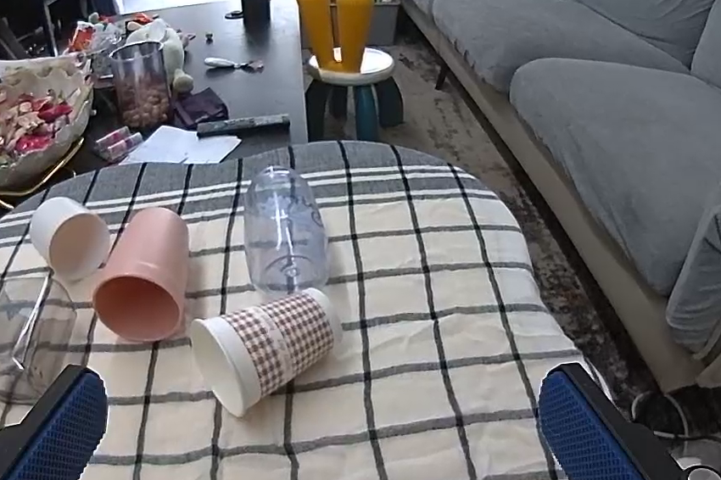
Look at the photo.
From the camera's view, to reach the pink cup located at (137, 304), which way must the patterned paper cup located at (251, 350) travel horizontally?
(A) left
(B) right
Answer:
(A) left
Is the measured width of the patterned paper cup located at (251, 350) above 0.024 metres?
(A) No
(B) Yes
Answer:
(B) Yes
